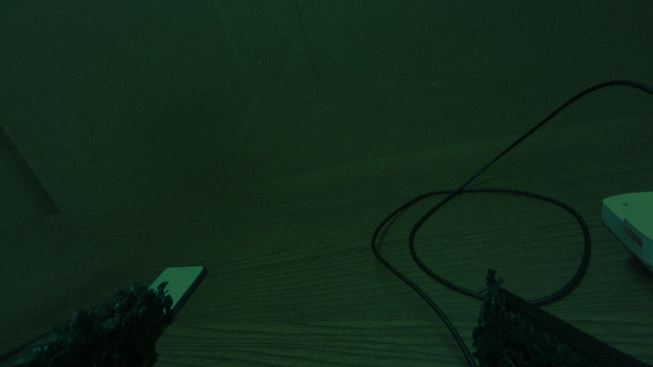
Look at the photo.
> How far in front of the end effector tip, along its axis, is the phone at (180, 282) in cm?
Around 27 cm forward.
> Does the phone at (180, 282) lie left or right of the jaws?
Left, that's it.
